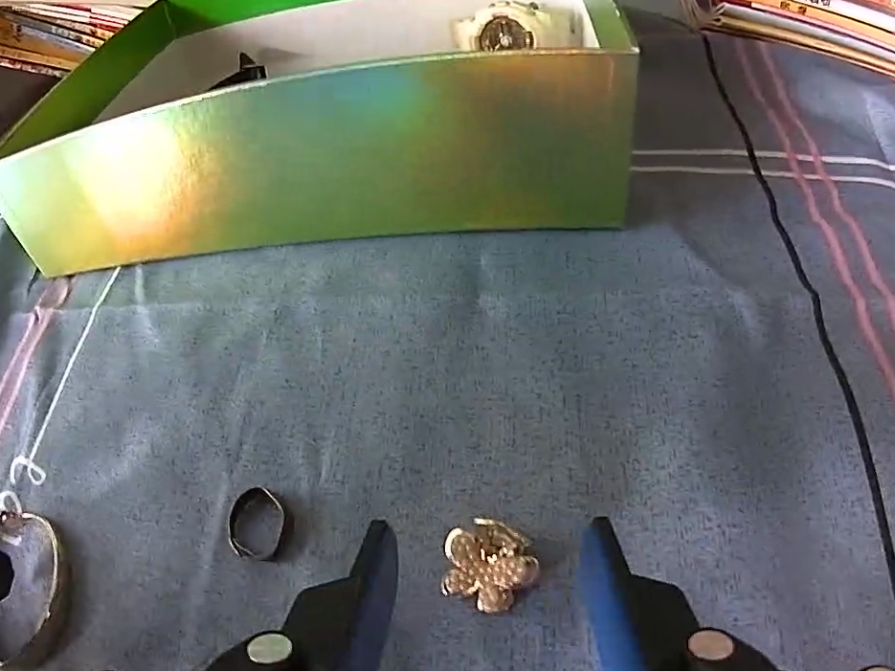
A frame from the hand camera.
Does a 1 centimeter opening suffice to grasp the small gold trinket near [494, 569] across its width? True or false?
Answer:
false
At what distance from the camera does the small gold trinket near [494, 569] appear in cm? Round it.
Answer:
about 14 centimeters
